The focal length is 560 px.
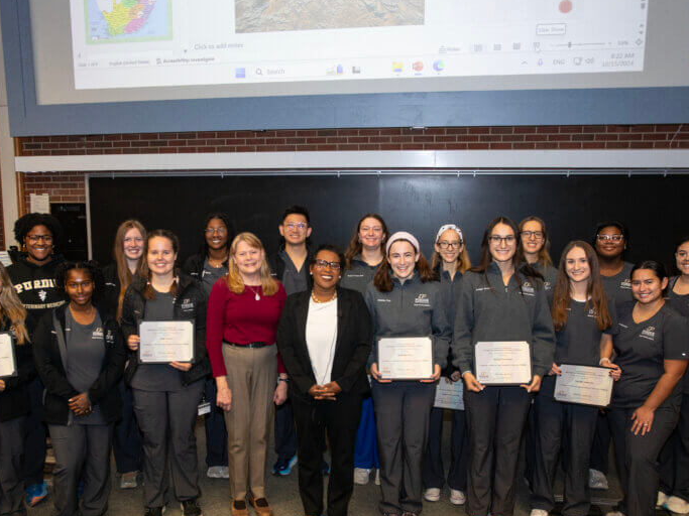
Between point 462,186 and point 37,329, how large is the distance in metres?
3.75

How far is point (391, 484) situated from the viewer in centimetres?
318

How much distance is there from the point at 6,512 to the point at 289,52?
3989mm

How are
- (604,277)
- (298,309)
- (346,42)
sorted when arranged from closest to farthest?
(298,309), (604,277), (346,42)

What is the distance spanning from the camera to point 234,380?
316 centimetres

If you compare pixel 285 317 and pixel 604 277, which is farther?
pixel 604 277

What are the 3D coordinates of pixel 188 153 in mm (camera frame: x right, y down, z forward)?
(-1537, -1018, 5481)

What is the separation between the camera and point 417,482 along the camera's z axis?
10.4ft

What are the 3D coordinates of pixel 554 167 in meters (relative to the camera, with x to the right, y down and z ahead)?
(1.85, -0.79, 5.16)

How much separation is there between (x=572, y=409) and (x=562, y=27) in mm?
3021

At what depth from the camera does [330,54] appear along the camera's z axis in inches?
192

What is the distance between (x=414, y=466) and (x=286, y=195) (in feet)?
9.93

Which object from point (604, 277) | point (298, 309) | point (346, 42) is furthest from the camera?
point (346, 42)

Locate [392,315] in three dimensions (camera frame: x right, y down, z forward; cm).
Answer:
(27, 33, 315)

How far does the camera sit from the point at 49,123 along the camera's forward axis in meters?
5.29

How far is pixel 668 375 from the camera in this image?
2983mm

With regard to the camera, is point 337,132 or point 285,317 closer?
point 285,317

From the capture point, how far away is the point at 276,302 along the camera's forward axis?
319cm

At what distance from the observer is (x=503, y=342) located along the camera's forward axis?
305cm

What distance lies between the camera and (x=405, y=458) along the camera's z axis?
10.4 ft

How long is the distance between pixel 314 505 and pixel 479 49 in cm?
370

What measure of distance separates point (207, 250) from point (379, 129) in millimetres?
2225

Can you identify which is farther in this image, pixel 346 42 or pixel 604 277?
pixel 346 42
